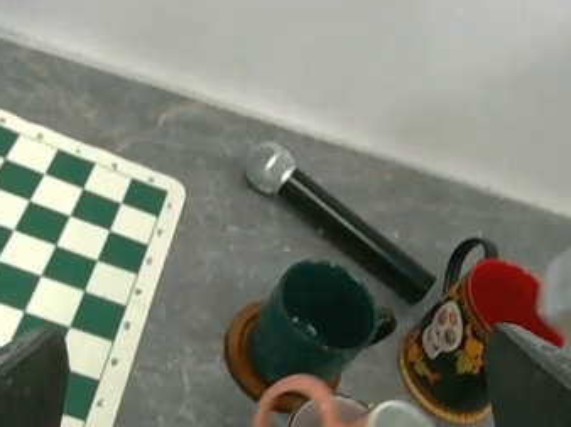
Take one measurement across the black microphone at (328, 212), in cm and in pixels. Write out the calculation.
True size ~ 23.1 cm
Edges: (248, 152), (429, 288)
Apparent size = sqrt((429 - 248)**2 + (288 - 152)**2) = 226 px
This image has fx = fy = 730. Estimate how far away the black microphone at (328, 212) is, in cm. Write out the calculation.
Distance = focal length * true size / apparent size = 730 * 23.1 / 226 = 74.6 cm
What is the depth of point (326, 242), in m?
0.769
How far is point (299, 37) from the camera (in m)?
0.804
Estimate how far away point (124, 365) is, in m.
0.585
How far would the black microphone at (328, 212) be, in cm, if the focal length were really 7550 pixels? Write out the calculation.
Distance = focal length * true size / apparent size = 7550 * 23.1 / 226 = 771.7 cm
